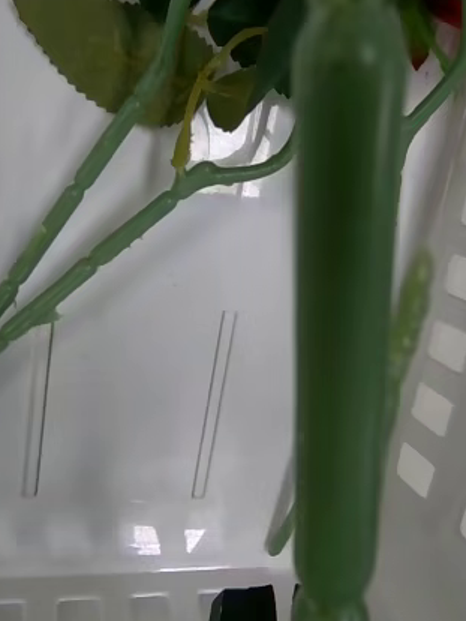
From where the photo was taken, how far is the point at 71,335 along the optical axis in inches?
7.68

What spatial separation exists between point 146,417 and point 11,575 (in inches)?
2.95

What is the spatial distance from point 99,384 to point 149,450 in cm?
3.2

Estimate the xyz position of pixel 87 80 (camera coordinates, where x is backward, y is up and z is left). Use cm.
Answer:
(-17.3, 6.7, 4.2)

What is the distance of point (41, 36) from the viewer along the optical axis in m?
0.17

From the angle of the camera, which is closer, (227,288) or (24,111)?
(24,111)

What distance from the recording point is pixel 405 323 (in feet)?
0.73

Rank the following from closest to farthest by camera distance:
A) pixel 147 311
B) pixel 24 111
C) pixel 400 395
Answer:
pixel 24 111
pixel 147 311
pixel 400 395

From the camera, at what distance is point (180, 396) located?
0.21 m

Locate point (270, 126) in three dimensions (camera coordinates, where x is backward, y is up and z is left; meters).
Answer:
(-0.188, 0.059, -0.012)

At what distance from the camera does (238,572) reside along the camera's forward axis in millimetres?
237

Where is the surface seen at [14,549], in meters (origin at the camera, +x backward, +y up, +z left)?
(-0.212, -0.085, 0.077)

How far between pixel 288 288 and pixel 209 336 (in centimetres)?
3.3

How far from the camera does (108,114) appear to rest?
17.9 cm

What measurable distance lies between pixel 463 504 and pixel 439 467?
1.8 cm

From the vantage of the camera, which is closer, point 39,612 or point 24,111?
point 24,111

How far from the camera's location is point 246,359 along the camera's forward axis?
0.699 feet

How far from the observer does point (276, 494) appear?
0.23 m

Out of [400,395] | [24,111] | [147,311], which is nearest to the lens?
[24,111]

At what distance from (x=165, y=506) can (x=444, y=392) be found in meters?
0.11

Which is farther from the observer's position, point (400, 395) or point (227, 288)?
point (400, 395)

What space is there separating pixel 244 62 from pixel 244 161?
0.106 feet

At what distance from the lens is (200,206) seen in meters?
0.19
